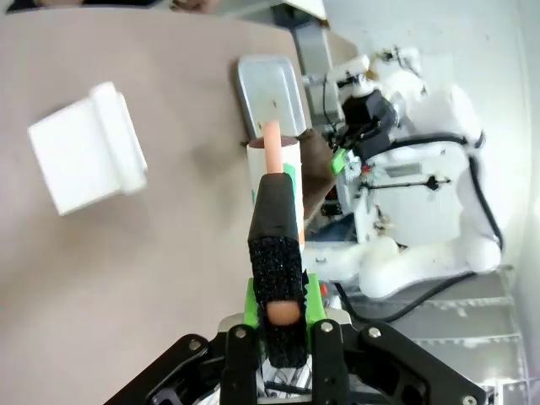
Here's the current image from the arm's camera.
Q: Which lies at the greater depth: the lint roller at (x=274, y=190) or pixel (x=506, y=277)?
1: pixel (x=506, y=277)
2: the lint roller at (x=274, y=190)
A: 1
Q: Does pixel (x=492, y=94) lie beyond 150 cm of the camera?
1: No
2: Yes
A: 2
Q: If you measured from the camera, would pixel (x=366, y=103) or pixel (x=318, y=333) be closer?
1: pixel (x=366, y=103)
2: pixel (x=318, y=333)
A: 2
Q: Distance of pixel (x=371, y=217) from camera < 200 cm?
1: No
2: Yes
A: 1
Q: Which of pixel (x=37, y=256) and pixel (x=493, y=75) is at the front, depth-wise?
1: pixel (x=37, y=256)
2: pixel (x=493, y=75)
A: 1
